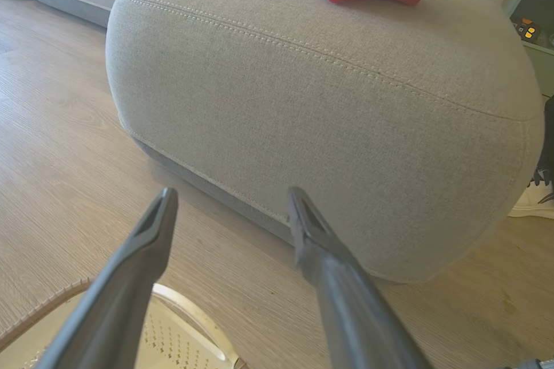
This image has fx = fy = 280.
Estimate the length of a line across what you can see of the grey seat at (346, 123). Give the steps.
Physical size ~ 54.5 cm
Endpoints: (118, 113), (543, 133)
Size in the image = sqrt((543 - 118)**2 + (133 - 113)**2) = 425 px
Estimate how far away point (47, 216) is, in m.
0.497
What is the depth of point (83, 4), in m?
1.030
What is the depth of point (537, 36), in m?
1.135
